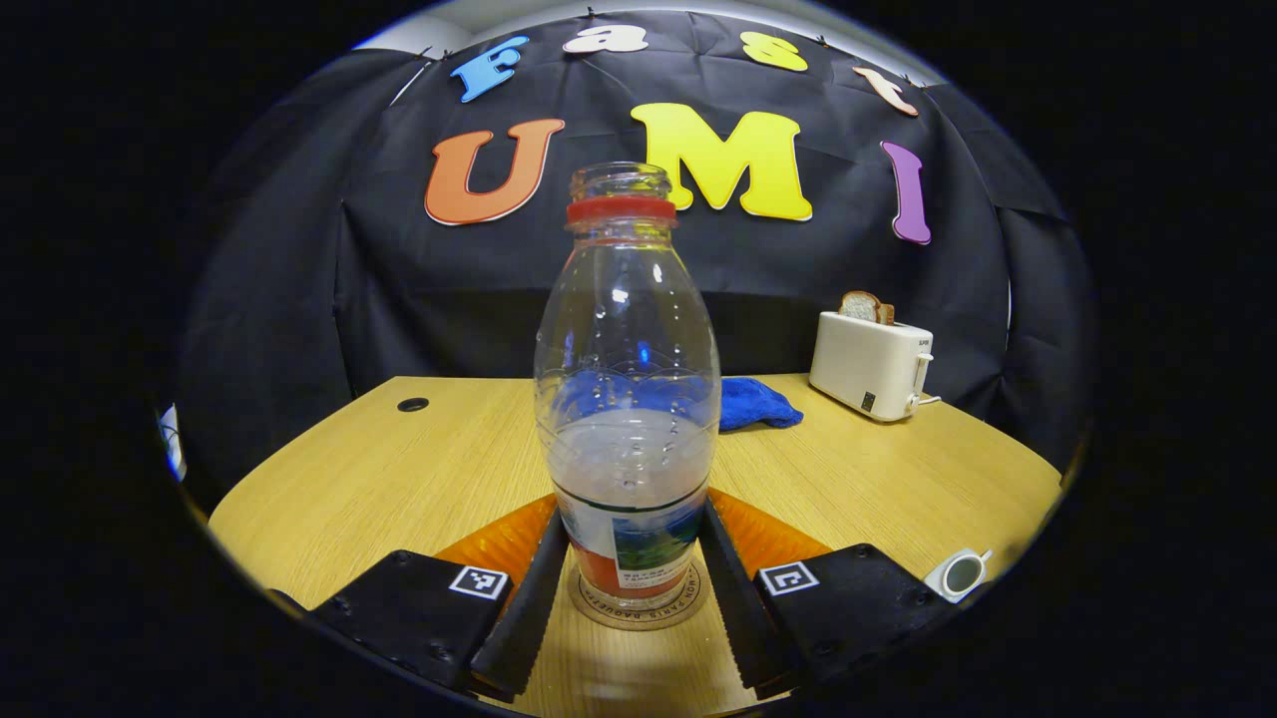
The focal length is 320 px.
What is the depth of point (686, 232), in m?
0.484
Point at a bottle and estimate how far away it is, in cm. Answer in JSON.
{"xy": [627, 350], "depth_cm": 7.9}
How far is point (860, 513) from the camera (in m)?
0.197
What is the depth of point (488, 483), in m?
0.250
